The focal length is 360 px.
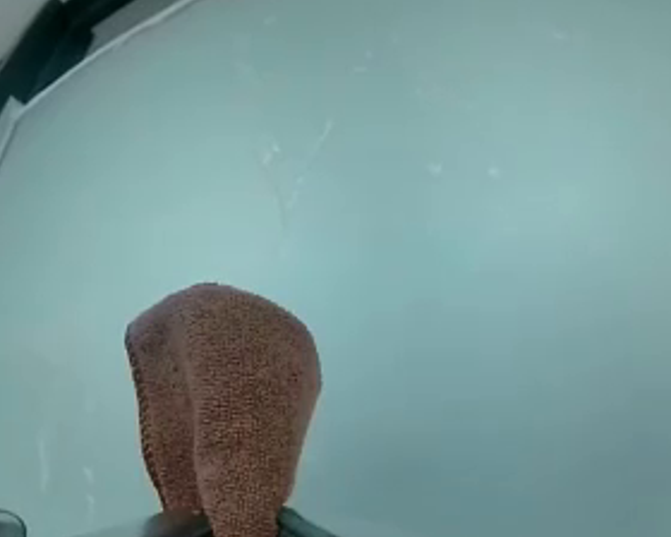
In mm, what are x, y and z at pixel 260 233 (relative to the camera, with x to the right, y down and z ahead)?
(-73, -36, 356)

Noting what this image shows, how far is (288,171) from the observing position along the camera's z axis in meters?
0.38

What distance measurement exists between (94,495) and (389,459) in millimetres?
307

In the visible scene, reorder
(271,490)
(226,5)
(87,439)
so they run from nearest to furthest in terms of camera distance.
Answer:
(271,490), (87,439), (226,5)

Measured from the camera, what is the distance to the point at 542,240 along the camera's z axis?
0.29 meters

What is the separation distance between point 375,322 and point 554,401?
5.69 inches

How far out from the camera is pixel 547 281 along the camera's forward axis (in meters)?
0.27

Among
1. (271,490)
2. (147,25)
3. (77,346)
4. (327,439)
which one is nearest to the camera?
(271,490)

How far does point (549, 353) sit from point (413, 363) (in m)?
0.10

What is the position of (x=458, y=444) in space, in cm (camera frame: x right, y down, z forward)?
(9.2, 12.0, 23.8)

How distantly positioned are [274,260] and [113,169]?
1.138 feet

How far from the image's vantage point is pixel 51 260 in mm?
450

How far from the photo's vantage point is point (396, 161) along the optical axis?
1.154 ft

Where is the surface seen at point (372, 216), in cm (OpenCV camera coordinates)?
(3.3, -4.6, 33.2)

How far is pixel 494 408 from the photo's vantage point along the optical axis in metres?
0.24

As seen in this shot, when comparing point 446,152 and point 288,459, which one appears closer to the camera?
point 288,459

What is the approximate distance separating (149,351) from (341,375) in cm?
19.3

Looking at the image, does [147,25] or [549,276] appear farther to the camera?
[147,25]

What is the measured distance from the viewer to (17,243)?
0.51 meters

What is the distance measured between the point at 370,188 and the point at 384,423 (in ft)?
0.68

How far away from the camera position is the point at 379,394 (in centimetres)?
26.6

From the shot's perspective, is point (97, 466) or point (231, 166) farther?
point (231, 166)

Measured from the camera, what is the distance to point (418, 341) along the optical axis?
276 millimetres
